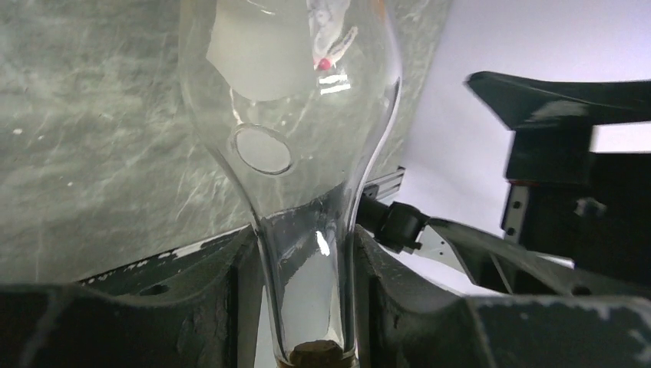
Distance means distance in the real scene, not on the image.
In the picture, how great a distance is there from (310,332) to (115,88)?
0.208 m

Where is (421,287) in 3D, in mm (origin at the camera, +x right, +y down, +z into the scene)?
(22, 23, 75)

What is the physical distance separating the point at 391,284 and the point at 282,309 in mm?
48

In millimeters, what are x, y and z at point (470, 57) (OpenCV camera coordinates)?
(345, -304, 775)

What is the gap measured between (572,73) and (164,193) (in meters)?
0.805

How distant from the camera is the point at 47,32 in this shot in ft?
0.591

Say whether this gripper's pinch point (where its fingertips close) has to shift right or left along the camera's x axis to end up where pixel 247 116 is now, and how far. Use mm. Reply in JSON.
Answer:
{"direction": "left", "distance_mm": 18}

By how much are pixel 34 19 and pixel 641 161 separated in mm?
356

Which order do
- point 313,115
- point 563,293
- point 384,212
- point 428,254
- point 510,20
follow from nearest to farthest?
point 313,115
point 563,293
point 428,254
point 384,212
point 510,20

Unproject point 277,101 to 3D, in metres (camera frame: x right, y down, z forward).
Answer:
(-0.015, -0.026, 0.102)

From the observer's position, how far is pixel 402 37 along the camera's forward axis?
574mm

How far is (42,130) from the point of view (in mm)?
195

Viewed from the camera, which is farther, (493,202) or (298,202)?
(493,202)

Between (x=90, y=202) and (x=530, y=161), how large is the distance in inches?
12.33

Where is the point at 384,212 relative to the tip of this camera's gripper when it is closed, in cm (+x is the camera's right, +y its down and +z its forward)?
(12.0, 3.3, 47.9)

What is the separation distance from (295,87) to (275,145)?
0.061 feet

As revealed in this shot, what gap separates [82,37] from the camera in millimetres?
194

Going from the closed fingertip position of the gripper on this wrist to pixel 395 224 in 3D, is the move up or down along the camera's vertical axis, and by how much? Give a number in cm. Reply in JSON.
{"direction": "down", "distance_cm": 5.2}

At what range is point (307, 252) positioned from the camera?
0.351ft

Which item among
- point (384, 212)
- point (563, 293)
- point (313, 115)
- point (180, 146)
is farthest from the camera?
point (384, 212)

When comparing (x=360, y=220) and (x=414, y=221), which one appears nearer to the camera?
(x=414, y=221)

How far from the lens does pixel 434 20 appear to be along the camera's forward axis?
2.208 ft

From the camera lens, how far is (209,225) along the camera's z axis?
348 mm

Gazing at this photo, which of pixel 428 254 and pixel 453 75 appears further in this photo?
pixel 453 75

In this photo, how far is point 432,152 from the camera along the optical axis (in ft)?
2.816

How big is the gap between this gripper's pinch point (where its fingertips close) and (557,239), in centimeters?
17.3

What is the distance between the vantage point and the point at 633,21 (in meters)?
0.626
